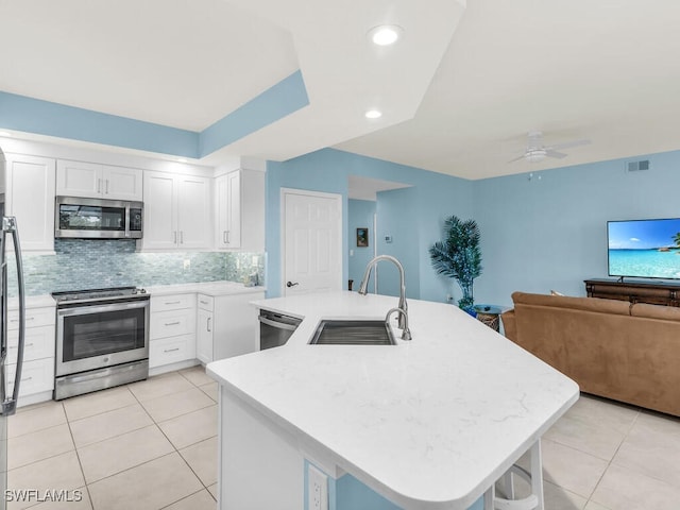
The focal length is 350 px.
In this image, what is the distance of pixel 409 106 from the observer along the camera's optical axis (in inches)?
105

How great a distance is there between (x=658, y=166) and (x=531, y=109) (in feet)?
10.4

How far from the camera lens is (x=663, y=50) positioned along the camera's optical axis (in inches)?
95.4

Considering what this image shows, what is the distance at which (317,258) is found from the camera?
15.0 ft

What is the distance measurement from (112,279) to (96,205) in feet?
2.91

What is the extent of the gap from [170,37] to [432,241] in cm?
512

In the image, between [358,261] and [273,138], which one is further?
[358,261]

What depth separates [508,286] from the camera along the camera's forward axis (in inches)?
264

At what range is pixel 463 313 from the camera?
2414mm

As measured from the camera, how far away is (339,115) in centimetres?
281

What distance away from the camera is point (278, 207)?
4.24 m

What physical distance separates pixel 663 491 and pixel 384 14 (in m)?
2.94

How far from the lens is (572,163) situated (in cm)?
573

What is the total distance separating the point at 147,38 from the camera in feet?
7.24

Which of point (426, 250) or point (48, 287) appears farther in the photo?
point (426, 250)

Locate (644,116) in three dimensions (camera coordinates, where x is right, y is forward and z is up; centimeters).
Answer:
(316, 368, 144)

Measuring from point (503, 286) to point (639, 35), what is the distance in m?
5.09

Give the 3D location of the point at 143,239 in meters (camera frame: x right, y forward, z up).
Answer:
(-2.19, 3.96, 0.17)

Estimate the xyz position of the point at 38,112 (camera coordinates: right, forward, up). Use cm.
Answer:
(-261, 307, 124)

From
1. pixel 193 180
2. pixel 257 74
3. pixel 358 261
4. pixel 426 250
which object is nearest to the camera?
pixel 257 74

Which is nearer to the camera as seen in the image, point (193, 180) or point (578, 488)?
point (578, 488)

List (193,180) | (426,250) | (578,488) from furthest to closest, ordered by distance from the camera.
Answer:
(426,250), (193,180), (578,488)

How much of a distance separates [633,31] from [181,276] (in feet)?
15.7
